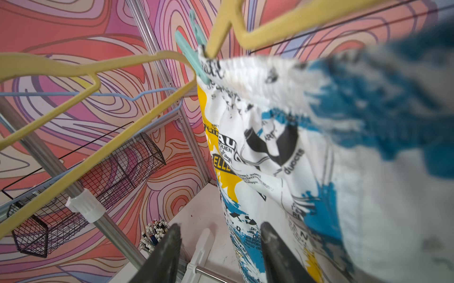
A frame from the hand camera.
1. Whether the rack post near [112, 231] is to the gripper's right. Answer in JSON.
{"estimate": false}
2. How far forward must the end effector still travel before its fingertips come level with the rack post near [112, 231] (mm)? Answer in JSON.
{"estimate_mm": 128}
